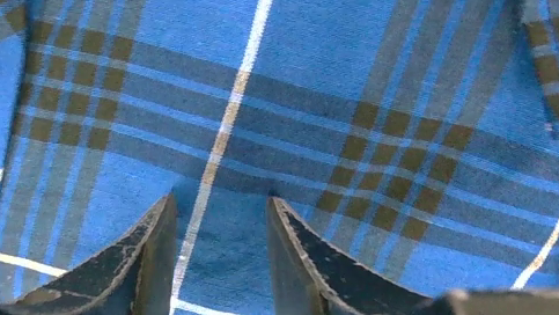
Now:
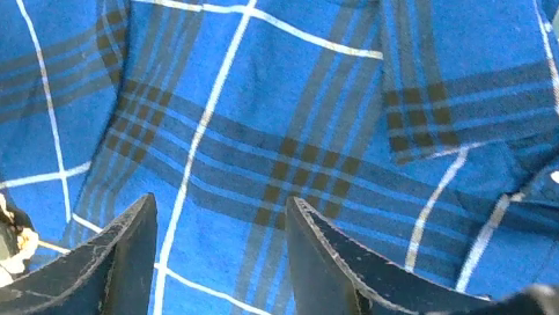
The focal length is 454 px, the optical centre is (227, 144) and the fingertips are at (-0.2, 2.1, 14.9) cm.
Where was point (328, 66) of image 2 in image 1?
out of view
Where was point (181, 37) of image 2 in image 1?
out of view
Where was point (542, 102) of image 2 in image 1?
out of view
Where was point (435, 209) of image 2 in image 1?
out of view
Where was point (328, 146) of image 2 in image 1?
[424, 111]
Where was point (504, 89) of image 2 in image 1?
out of view
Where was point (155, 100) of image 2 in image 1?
[101, 51]
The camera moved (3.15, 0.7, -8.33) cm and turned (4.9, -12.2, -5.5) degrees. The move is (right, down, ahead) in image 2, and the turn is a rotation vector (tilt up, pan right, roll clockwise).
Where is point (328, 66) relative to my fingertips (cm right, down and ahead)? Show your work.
Same point in image 1: out of view, so can't triangulate
Depth by eye ≈ 19.6 cm
Right of the camera = (x − centre x) × depth ÷ focal length = (328 − 227) × 19.6 ÷ 454 = 4.4 cm
Down from the camera = (y − centre y) × depth ÷ focal length = (66 − 144) × 19.6 ÷ 454 = -3.4 cm
From the fingertips = (right, down, depth) − fingertips = (4.4, -3.4, 19.6) − (-0.2, 2.1, 14.9) = (4.6, -5.5, 4.7) cm
Is that point where the fingertips would close? no
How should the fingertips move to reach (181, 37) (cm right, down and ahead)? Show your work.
Same point in image 1: out of view, so can't triangulate
Depth by eye ≈ 22.1 cm
Right of the camera = (x − centre x) × depth ÷ focal length = (181 − 227) × 22.1 ÷ 454 = -2.2 cm
Down from the camera = (y − centre y) × depth ÷ focal length = (37 − 144) × 22.1 ÷ 454 = -5.2 cm
From the fingertips = (right, down, depth) − fingertips = (-2.2, -5.2, 22.1) − (-0.2, 2.1, 14.9) = (-2.0, -7.3, 7.2) cm
Is that point where the fingertips would close? no
